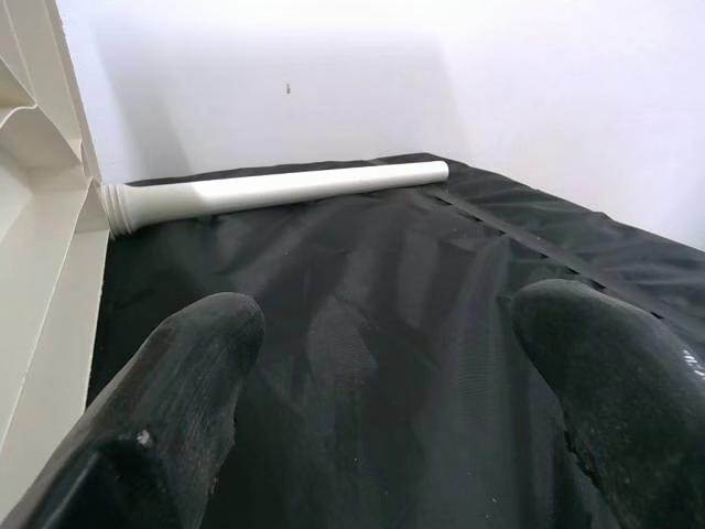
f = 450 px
Query: Camera distance of pixel x=310, y=132?
A: 0.65m B: 0.99m
Result: A
Query: 0.6m: is pixel x=410, y=309 farther than that from the camera?
A: No B: Yes
Result: A
Query: Are the camera and pixel x=469, y=452 separated by more than 0.09m?
A: No B: Yes
Result: B
Query: I need to know: is pixel x=282, y=99 over 0.3m from the camera?
A: Yes B: No
Result: A
Query: Kindly provide the distance between pixel x=469, y=452 and pixel x=290, y=63.
A: 0.38m B: 0.17m C: 0.26m D: 0.57m
Result: D
Query: Pixel x=316, y=357 is how far from the camera?
A: 1.23m B: 0.40m C: 0.23m D: 0.70m
Result: C
